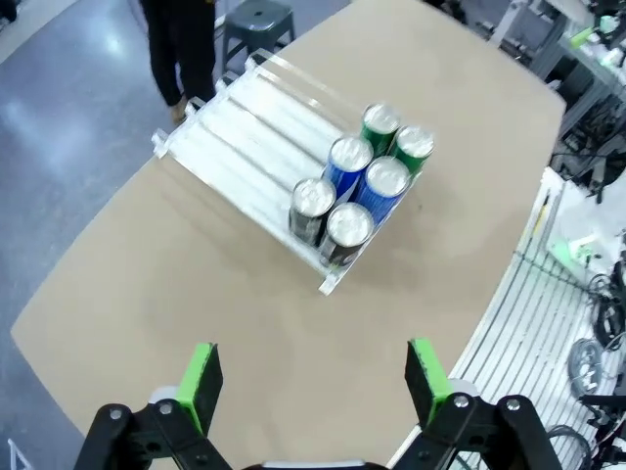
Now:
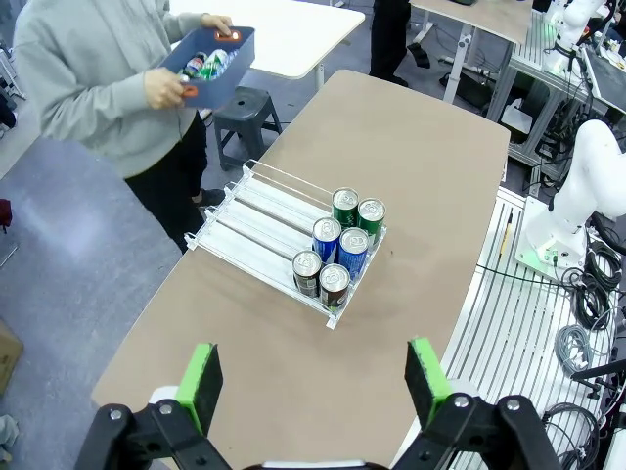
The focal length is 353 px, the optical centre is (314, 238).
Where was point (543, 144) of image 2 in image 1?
[571, 134]
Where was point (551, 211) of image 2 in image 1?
[598, 203]
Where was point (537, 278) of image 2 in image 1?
[564, 276]
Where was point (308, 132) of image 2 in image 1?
[336, 42]
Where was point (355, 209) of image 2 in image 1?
[391, 135]
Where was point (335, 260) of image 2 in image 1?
[350, 202]
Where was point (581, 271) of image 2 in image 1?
[608, 280]
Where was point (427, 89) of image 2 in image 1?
hidden
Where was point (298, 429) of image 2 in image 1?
[261, 420]
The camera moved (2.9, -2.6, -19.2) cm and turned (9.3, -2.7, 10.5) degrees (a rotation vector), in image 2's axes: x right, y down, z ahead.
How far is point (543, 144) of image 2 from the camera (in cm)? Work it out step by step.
Same point in image 1: (571, 134)
Lens distortion: too large to triangulate
Depth by eye ~ 180.9 cm
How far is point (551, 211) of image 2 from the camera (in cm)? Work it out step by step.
Same point in image 1: (598, 203)
Lens distortion: too large to triangulate
Depth by eye ~ 79.3 cm
